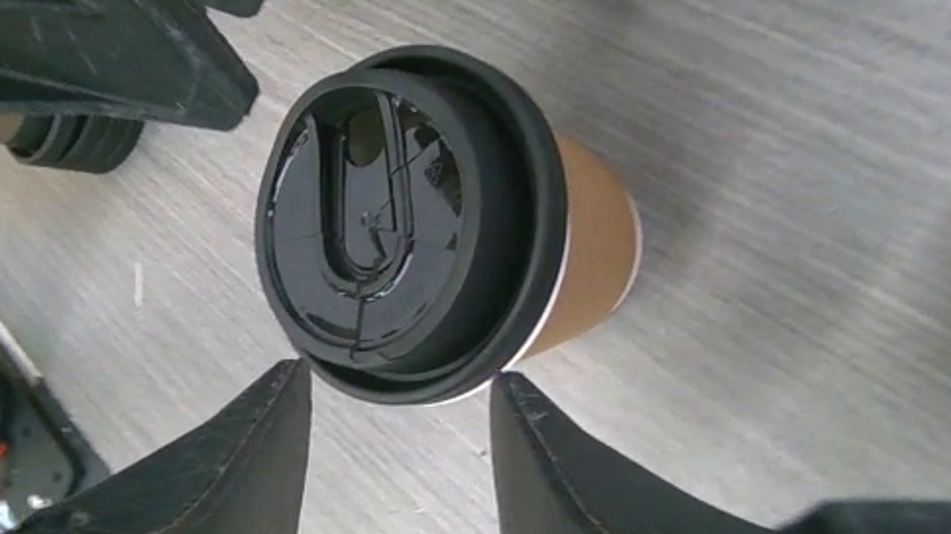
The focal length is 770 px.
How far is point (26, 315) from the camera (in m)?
0.47
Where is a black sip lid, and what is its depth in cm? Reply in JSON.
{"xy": [397, 226], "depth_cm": 17.6}
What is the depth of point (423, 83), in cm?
17.1
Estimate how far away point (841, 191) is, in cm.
21.9
